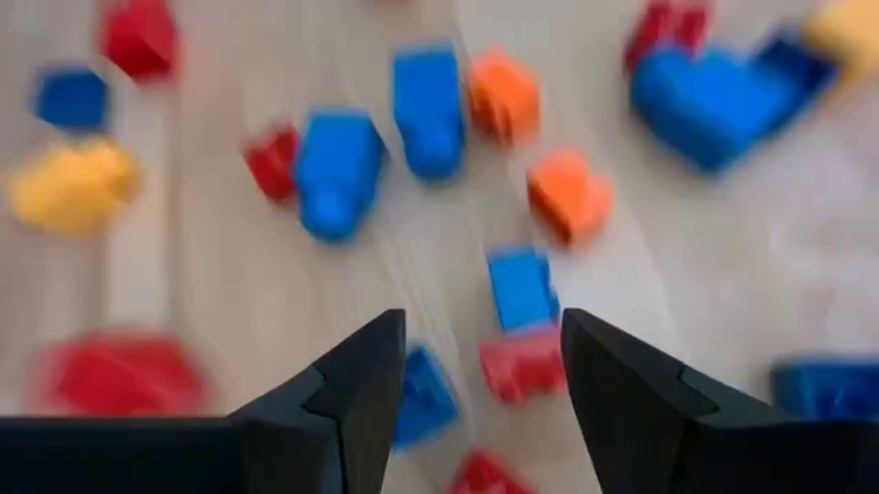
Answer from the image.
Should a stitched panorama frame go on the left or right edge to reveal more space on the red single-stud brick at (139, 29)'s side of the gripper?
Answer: left
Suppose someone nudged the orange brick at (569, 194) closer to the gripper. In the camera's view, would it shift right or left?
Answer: left
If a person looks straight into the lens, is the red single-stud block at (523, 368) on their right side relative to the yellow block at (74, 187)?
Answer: no
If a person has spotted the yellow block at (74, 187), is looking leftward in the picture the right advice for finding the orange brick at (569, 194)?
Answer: no
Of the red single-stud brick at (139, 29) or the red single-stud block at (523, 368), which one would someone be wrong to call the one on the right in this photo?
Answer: the red single-stud brick
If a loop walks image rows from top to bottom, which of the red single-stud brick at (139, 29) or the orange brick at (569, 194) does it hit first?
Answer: the red single-stud brick
